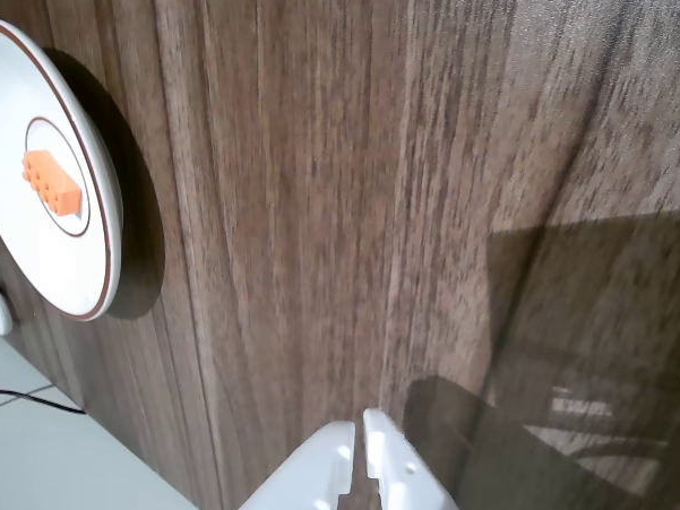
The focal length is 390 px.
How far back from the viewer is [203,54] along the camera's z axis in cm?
14.0

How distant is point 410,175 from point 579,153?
0.04 m

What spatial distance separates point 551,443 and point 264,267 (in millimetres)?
111

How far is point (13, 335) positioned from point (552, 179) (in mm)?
570

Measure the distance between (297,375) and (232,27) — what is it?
0.13 metres

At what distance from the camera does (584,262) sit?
3.70 inches

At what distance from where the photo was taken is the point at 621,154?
85 millimetres

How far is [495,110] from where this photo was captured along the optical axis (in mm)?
95

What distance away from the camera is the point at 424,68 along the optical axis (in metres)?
0.10

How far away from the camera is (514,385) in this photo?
0.366 ft

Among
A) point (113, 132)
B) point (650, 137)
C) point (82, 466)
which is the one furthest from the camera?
point (82, 466)

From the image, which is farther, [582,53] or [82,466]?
[82,466]

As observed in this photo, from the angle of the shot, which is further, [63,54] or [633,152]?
[63,54]

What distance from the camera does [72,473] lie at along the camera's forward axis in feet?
1.08

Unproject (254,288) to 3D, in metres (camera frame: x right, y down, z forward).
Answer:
(-0.036, 0.014, 0.163)

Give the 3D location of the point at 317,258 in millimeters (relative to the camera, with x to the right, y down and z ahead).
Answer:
(-8, 1, 138)

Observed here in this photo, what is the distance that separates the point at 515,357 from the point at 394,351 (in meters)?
0.04

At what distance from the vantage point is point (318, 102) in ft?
0.40

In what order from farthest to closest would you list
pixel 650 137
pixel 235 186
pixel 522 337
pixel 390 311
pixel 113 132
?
pixel 113 132 > pixel 235 186 > pixel 390 311 > pixel 522 337 > pixel 650 137

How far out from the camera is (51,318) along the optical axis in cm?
33.1

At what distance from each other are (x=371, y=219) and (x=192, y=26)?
9.3 cm

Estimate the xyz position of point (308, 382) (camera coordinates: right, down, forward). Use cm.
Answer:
(-1.3, 5.4, 16.2)

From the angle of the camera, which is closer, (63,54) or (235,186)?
(235,186)
